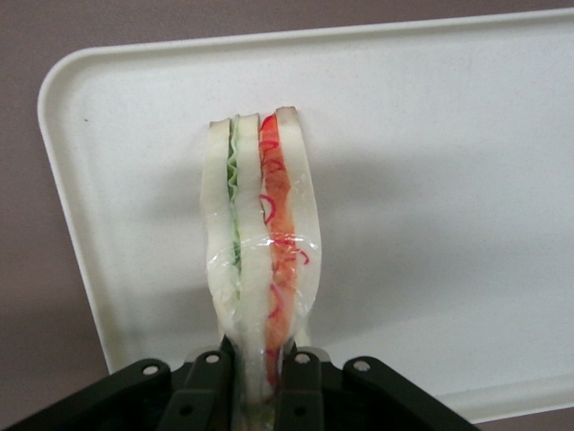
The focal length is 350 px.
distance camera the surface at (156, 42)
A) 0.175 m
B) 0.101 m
A)
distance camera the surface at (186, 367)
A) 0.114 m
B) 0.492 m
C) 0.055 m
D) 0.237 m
A)
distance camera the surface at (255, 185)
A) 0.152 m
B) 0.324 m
A)
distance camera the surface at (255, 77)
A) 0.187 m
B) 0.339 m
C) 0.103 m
A)
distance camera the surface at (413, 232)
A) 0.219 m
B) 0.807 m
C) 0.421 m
A)
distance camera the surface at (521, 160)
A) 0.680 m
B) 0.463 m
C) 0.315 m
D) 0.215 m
D)
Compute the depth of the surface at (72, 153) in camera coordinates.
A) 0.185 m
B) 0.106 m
A)
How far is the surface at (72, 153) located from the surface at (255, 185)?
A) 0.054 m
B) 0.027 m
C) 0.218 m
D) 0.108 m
D)
